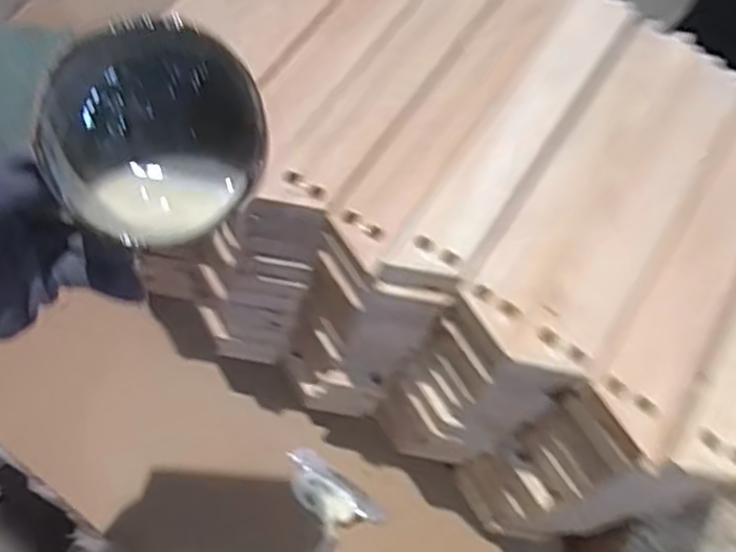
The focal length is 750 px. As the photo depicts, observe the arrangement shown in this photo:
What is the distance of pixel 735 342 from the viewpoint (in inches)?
18.49

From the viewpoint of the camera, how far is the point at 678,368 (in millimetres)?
457

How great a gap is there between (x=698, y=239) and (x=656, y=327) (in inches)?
2.76

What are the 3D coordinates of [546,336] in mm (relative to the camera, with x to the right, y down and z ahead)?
(102, 36, 456)

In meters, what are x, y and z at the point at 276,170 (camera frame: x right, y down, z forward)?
(-0.060, -0.068, 0.480)

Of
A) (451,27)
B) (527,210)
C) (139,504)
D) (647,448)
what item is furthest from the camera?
(139,504)

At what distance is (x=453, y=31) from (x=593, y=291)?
0.704 ft

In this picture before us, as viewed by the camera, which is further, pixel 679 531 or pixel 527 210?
pixel 679 531

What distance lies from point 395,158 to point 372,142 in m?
0.019

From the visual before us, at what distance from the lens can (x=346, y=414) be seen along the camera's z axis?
2.241 ft

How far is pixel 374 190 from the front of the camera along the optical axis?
0.480 meters

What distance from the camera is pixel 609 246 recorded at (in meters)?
0.493

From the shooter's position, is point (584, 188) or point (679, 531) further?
point (679, 531)

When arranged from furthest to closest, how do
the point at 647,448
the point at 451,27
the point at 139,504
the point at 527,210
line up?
the point at 139,504 → the point at 451,27 → the point at 527,210 → the point at 647,448

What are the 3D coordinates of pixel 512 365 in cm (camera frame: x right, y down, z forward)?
(8.4, 5.3, 45.8)

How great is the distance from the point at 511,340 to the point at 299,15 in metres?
0.278

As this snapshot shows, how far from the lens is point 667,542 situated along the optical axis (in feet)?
1.872

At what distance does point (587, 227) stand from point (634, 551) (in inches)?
9.43

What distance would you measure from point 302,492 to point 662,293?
0.337 metres

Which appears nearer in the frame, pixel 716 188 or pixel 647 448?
pixel 647 448

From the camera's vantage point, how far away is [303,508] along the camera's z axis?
2.102 feet

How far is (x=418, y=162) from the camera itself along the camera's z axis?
49.8 cm

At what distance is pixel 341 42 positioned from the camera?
1.760ft
